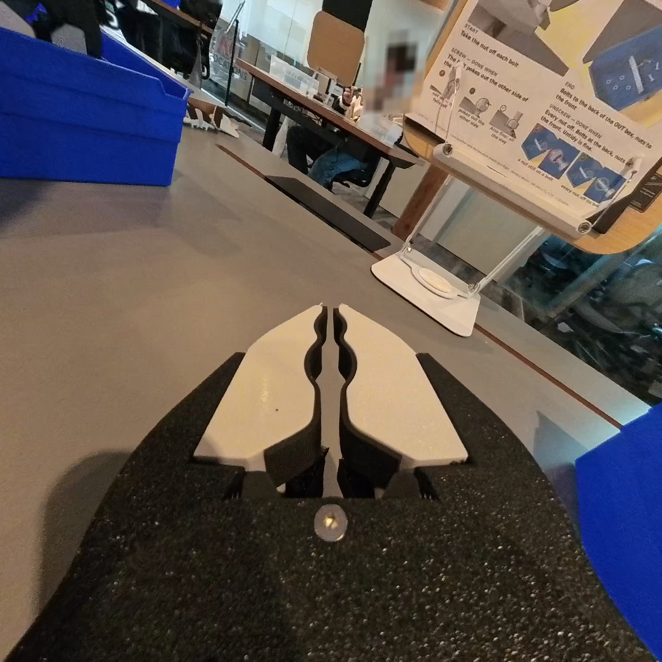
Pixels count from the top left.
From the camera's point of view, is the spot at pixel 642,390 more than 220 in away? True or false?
false
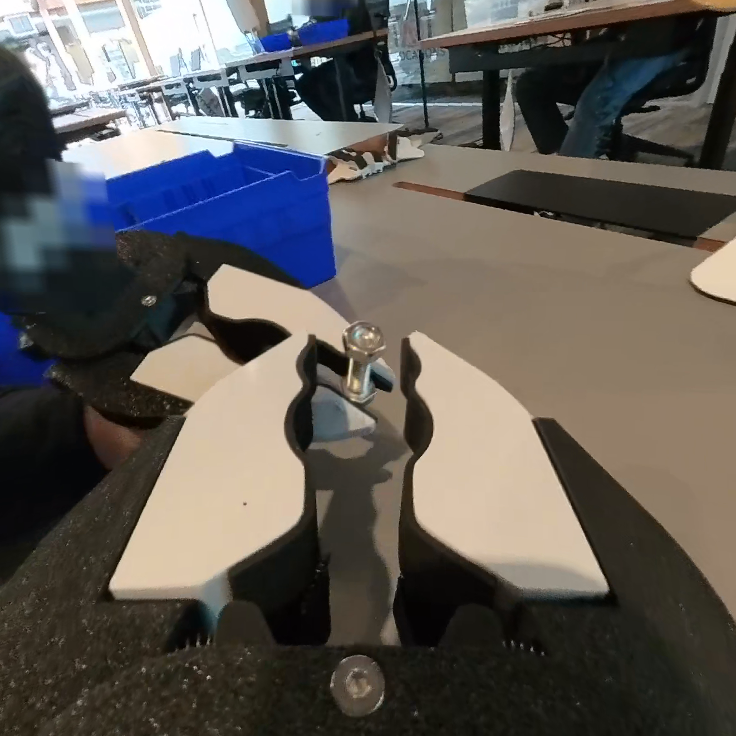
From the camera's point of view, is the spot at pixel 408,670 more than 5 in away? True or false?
false
